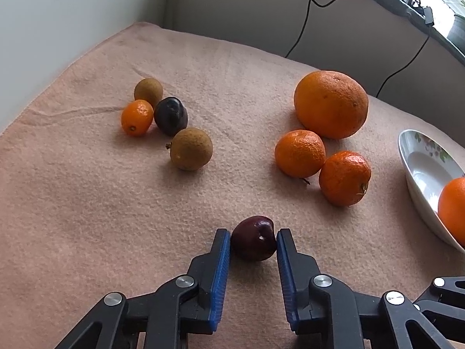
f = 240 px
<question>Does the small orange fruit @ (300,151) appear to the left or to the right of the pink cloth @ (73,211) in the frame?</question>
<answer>right</answer>
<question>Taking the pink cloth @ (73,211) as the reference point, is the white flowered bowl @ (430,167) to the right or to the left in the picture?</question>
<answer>right</answer>
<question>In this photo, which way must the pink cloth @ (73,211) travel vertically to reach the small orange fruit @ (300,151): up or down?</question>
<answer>up</answer>
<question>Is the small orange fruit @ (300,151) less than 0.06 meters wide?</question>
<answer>yes</answer>
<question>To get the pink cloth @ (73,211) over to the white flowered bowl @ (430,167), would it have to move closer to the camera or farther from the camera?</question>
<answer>farther</answer>
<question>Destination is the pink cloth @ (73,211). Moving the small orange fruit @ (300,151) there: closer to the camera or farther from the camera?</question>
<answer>closer</answer>
